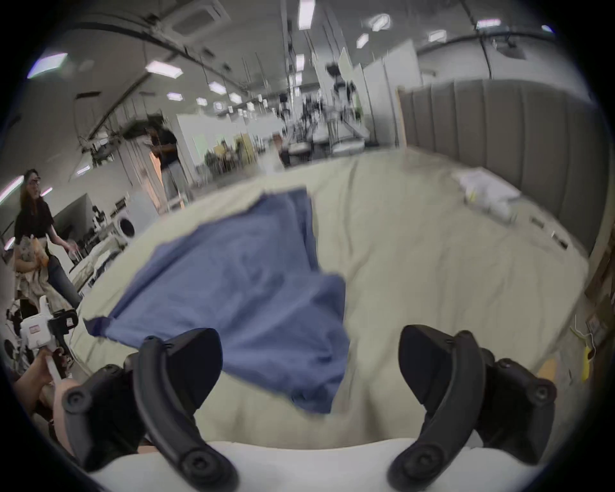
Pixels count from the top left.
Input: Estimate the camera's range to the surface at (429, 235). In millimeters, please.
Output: 275 mm.
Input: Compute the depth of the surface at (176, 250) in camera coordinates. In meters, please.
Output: 0.455 m.
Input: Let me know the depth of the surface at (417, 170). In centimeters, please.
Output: 55.3 cm.
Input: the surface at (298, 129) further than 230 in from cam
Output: No.
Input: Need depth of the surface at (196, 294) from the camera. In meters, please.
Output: 0.285 m.
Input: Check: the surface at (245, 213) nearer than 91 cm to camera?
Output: Yes.
